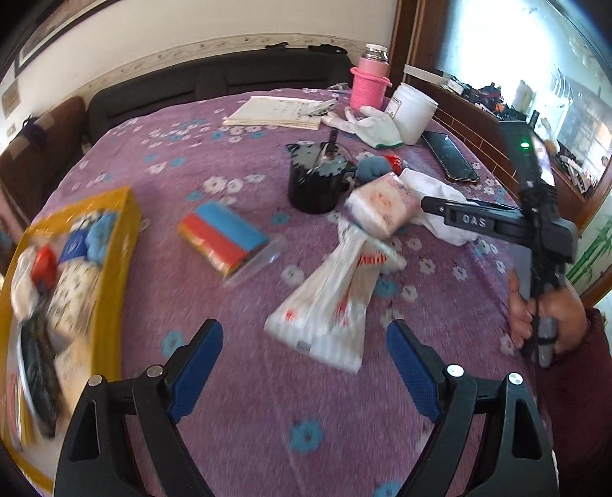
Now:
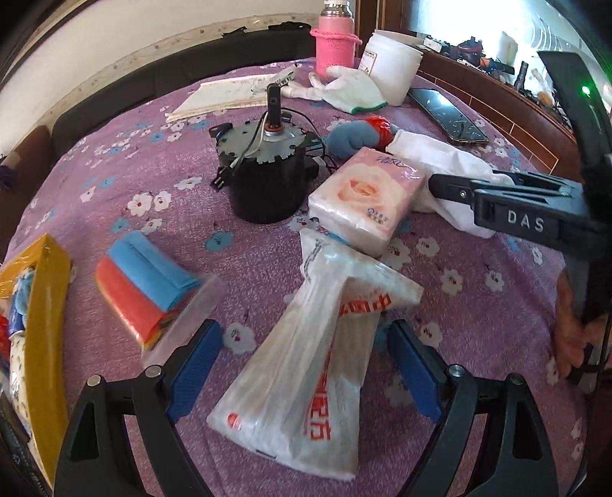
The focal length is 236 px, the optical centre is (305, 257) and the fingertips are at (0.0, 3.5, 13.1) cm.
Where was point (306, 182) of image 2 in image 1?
[341, 193]
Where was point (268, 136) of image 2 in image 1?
[324, 159]
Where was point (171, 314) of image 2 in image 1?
[251, 254]
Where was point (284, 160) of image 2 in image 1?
[333, 176]
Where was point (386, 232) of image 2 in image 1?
[389, 231]
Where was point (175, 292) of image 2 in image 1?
[256, 241]
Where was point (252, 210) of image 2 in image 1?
[306, 204]
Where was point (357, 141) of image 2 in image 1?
[377, 171]
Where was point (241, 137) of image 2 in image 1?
[307, 156]
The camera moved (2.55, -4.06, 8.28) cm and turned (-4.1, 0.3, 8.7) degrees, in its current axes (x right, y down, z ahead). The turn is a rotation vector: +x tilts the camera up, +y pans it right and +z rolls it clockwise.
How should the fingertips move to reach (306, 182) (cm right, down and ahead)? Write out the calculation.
Same point in image 1: (341, 193)
Lens distortion: small
With the camera's turn undone = (341, 193) rotated by (4.1, -0.3, -8.7) degrees = (329, 170)
Parallax in x = 329 - 306 = 23 px
Pixels from centre = 329 - 305 = 24 px
Depth = (focal length · move right - pixels from centre · move ahead) / parallax = (236 · 2.55 - 24 · 8.28) / 23 = (601.8 - 198.72) / 23 = 403.08 / 23 = 17.5 cm
Right of the camera = (x - centre x) · depth / focal length = (306 - 305) · 17.5 / 236 = 0.1 cm
Down from the camera = (y - centre y) · depth / focal length = (182 - 257) · 17.5 / 236 = -5.6 cm
Offset = (right, down, depth) - fingertips = (0.1, -5.6, 17.5) - (0.0, 3.5, 13.1) = (0.1, -9.1, 4.4) cm
Would closing now pinch that exact spot? no
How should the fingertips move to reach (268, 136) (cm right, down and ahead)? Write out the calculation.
Same point in image 1: (324, 159)
Lens distortion: too large to triangulate
Depth ≈ 12.8 cm
Right of the camera ≈ -2.2 cm
Down from the camera ≈ -7.3 cm
Offset = (right, down, depth) - fingertips = (-2.2, -7.3, 12.8) - (0.0, 3.5, 13.1) = (-2.2, -10.8, -0.3) cm
Would closing now pinch that exact spot? no
